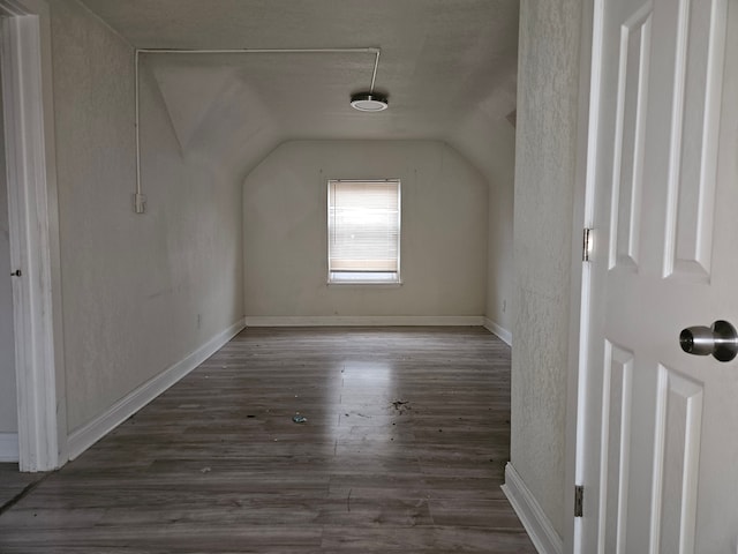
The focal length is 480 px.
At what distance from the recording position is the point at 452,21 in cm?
285

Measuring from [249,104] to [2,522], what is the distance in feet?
11.8

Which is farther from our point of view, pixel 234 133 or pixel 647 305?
pixel 234 133

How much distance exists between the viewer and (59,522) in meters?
1.95

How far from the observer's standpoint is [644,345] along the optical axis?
115 centimetres

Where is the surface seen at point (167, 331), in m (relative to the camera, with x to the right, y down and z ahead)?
(-1.61, 0.44, 3.81)

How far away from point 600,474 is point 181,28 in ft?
10.4

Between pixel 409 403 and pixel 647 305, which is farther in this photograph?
pixel 409 403

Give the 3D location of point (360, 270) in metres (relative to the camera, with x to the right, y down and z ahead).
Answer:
(-0.12, -0.09, 6.58)

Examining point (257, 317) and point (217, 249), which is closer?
point (217, 249)

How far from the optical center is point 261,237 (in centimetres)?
648

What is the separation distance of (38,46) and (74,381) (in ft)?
5.44

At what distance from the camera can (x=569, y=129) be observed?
1593 millimetres

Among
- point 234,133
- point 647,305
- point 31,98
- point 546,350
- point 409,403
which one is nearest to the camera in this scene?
point 647,305

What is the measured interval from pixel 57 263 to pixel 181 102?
1.88m

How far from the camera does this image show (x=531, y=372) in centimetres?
196

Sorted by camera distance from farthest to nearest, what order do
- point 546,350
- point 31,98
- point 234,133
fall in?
point 234,133 > point 31,98 > point 546,350

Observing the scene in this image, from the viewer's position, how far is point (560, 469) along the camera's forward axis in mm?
1640

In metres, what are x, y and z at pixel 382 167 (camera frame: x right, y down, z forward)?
(0.18, -1.47, 6.45)

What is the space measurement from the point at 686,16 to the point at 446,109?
395cm

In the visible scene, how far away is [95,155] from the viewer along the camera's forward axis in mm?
2727

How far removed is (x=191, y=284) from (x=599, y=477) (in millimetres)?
3831

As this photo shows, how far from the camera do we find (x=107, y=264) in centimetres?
288
